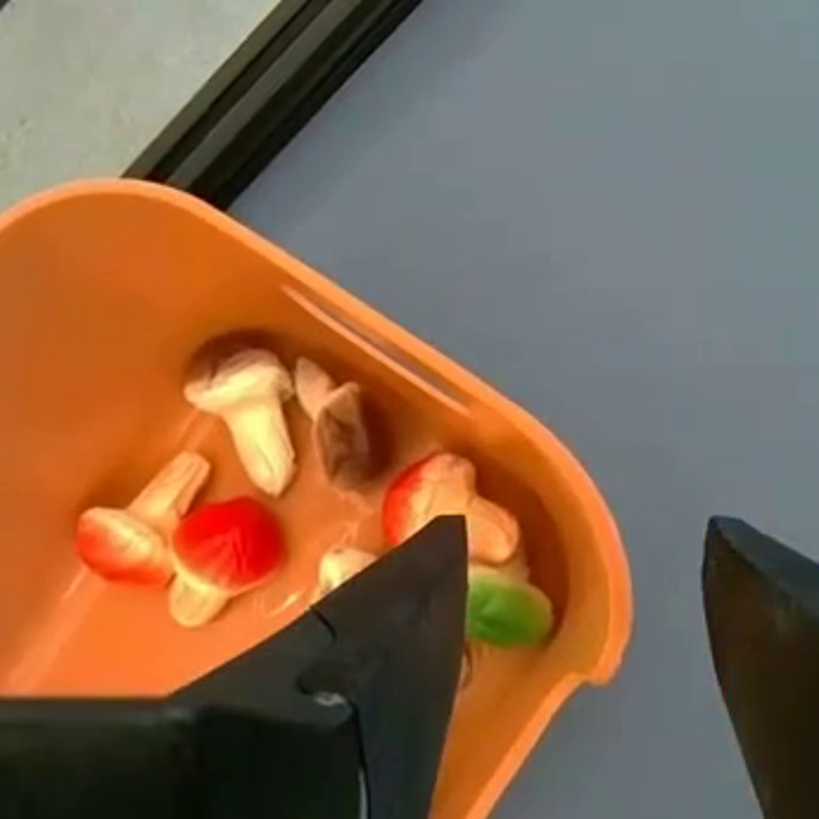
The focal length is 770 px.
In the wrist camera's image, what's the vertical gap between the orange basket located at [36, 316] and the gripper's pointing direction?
Looking through the wrist camera, the vertical separation between the gripper's forward line and the orange basket located at [36, 316] is 2.1 centimetres up.
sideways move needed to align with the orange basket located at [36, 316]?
The lateral shift required before the jaws line up with the orange basket located at [36, 316] is 11.3 centimetres to the left.
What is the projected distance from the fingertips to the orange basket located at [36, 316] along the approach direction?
Only counting the approach direction, the orange basket located at [36, 316] is forward of the fingertip plane by 6.2 centimetres.
